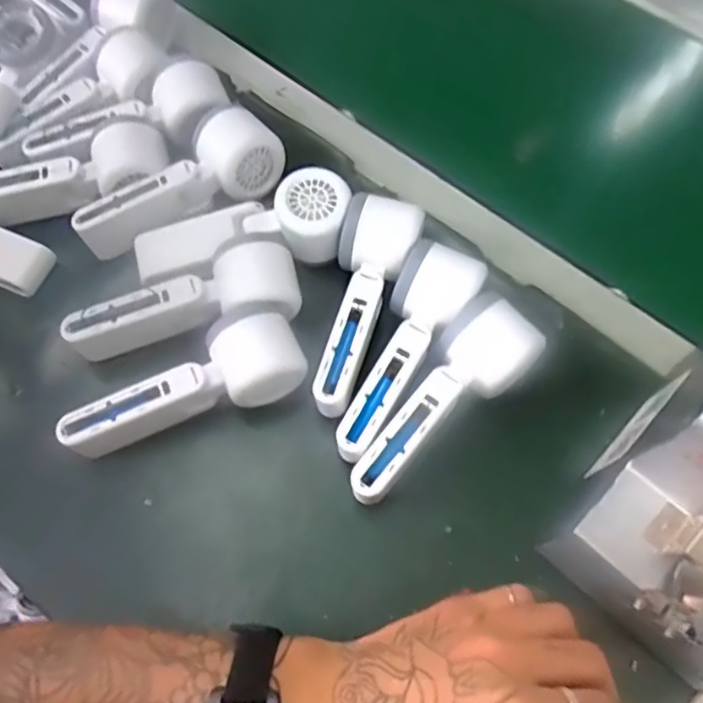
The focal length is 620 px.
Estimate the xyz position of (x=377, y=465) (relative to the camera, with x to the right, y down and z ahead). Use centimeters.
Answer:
(1.6, 7.3, 39.2)

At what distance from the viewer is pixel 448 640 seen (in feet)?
0.988

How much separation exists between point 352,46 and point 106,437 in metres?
1.039

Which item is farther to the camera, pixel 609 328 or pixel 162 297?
pixel 609 328

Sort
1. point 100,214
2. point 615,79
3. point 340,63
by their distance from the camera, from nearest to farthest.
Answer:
point 100,214 → point 340,63 → point 615,79

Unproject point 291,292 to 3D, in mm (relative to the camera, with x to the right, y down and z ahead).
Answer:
(-43, -42, 446)

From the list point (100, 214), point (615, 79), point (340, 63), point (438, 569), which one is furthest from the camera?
point (615, 79)

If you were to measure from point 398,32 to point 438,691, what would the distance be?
1218 millimetres

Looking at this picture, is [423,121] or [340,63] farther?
[423,121]

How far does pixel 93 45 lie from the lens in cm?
51.3

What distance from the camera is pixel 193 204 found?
47.9 cm

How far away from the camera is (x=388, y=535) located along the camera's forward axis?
407 millimetres

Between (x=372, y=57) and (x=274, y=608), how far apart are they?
1.116 metres

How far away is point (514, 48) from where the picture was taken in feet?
4.344

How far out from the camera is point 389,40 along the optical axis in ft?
4.010

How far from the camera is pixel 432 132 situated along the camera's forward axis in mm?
1382

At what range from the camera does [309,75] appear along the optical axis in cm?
121.3

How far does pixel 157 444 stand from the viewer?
433 mm

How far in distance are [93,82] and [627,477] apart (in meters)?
0.489

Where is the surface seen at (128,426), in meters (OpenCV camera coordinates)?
(-0.148, 0.050, 0.399)

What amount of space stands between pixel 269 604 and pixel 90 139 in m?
0.370

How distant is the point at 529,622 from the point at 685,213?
4.617 ft

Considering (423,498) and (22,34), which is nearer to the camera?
(423,498)
